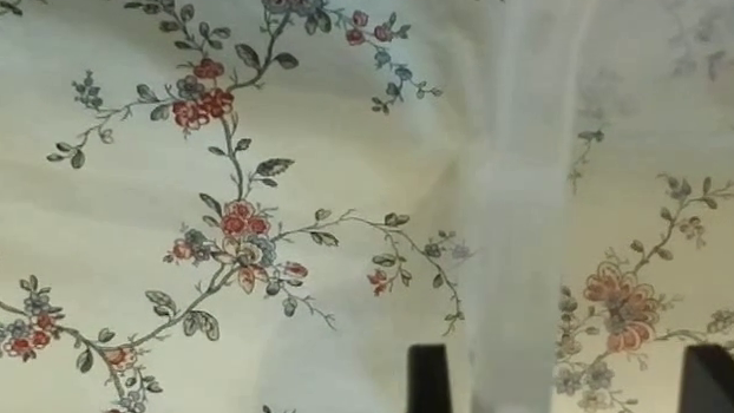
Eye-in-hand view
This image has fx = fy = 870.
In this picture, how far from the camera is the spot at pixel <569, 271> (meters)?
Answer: Its depth is about 0.374 m.
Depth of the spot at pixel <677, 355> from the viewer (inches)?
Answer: 14.9 in.
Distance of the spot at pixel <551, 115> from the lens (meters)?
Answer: Roughly 0.122 m from the viewpoint.
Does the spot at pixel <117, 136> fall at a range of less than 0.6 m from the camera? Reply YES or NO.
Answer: YES
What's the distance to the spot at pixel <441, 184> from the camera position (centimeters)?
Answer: Approximately 36.7 cm.
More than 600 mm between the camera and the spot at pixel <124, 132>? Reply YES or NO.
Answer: NO
